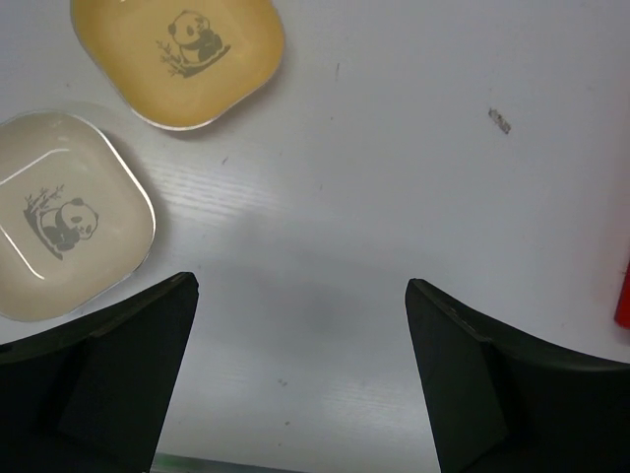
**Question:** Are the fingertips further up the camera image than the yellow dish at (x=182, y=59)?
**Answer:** No.

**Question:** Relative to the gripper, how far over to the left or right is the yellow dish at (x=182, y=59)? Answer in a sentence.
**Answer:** The lateral move that lines the hand up with the yellow dish at (x=182, y=59) is 11.1 cm left.

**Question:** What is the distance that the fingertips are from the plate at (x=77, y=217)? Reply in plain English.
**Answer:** Straight-line range from the fingertips to the plate at (x=77, y=217): 26.2 cm.

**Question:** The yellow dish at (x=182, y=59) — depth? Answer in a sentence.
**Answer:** From where the picture was taken, the yellow dish at (x=182, y=59) is about 33.2 cm away.

